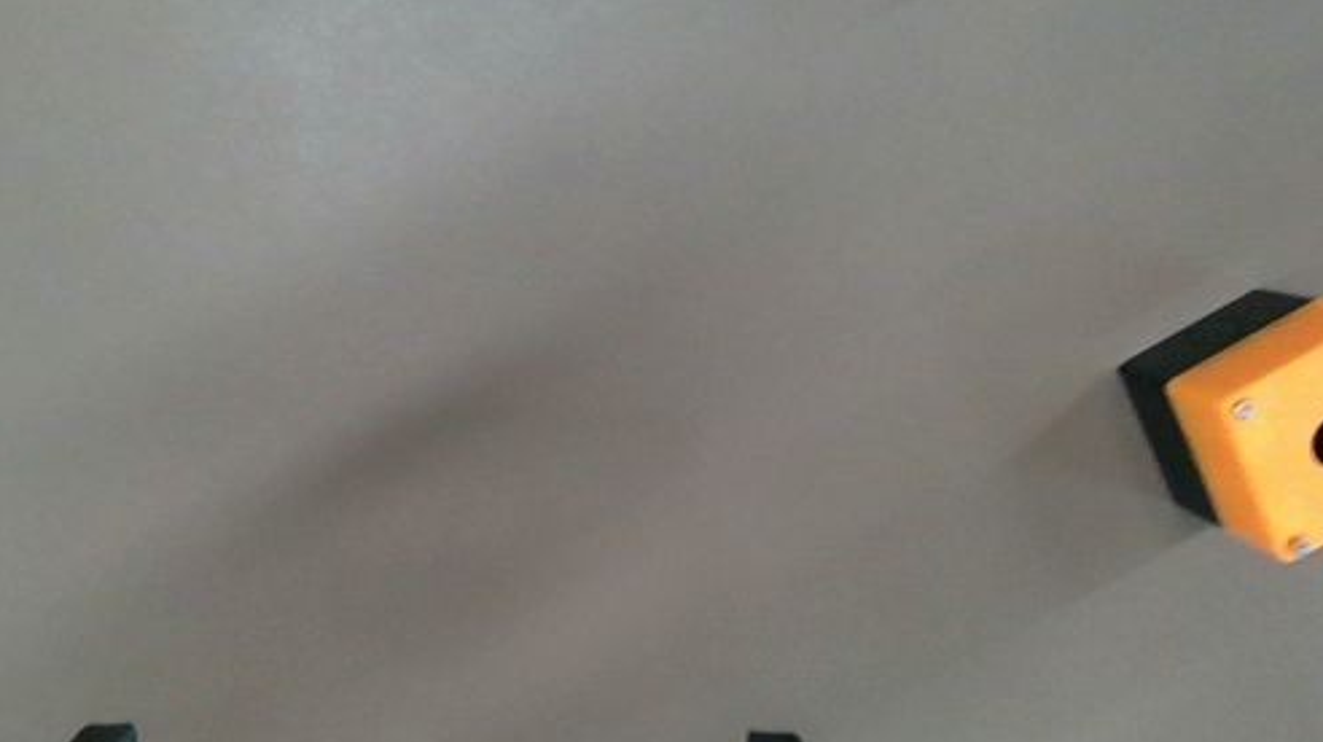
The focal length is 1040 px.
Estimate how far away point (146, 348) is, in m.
0.418
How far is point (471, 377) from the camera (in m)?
0.431
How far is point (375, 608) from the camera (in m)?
0.452
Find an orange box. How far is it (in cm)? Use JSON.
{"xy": [1267, 426], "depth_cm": 39.3}
